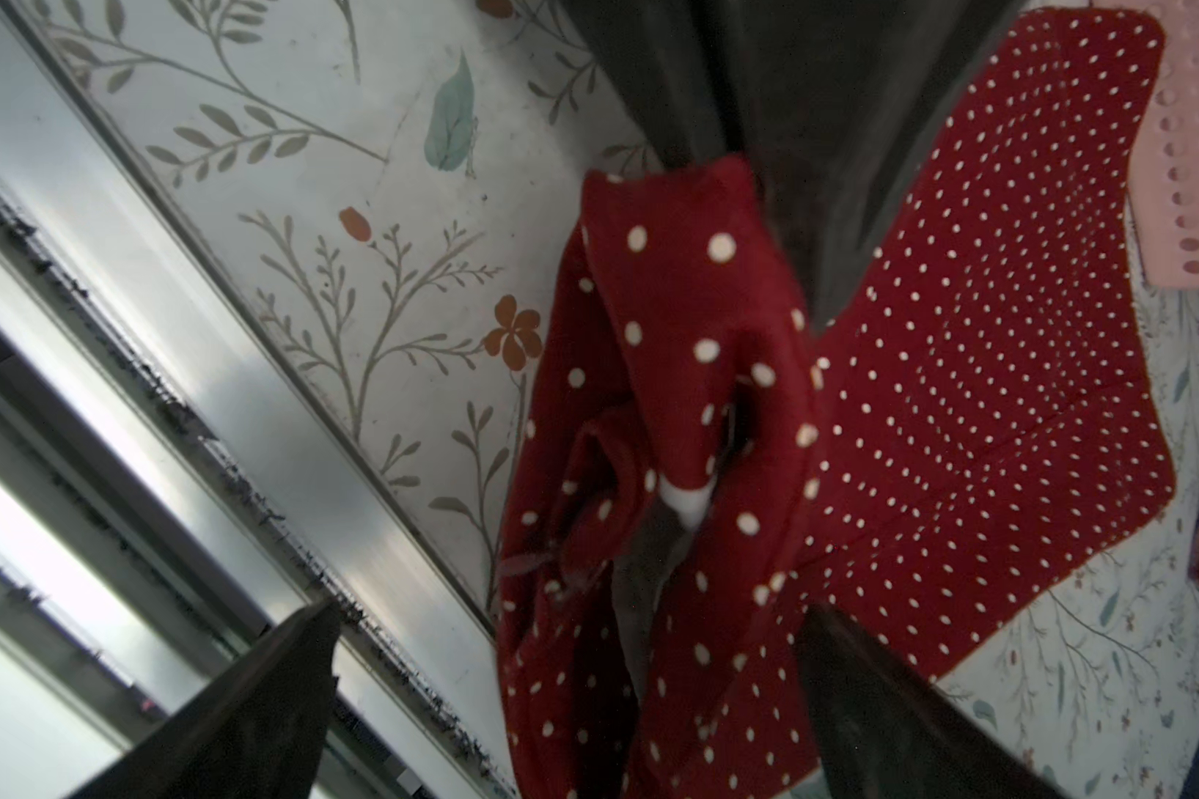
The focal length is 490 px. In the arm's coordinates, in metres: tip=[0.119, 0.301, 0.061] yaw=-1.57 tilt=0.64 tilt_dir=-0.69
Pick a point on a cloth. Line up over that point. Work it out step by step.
Cloth: at (952, 451)
Going straight down, the gripper lands at: (501, 541)
Error right in the image ~ 0.219 m
Error up in the image ~ 0.012 m
Image right, in the arm's axes = (cos(yaw), sin(yaw)) = (cos(-1.57), sin(-1.57)) = (0.001, -1.000)
Image up, in the arm's axes = (-sin(yaw), cos(yaw)) = (1.000, 0.001)
Move = error right * image right + error up * image up = 0.219 * (0.001, -1.000) + 0.012 * (1.000, 0.001) = (0.012, -0.219) m
Goal = tip + move = (0.119, 0.301) + (0.012, -0.219) = (0.131, 0.082) m
Length of the move = sqrt(0.012**2 + (-0.219)**2) = 0.219 m
Lined up already (within 0.02 m)? 0.219 >= 0.02, so no
